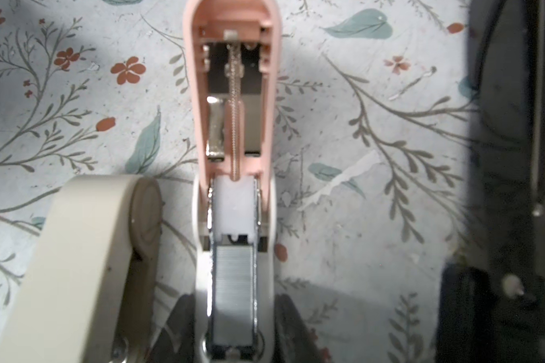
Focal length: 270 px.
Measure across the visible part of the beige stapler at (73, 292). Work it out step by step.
Physical span ≈ 4.4 cm
Opposite edges: (25, 274), (151, 323)
Span in pixels = √((151 - 25)² + (323 - 274)²) = 135 px
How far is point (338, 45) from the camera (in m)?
0.136
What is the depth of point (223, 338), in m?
0.082
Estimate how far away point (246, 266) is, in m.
0.086
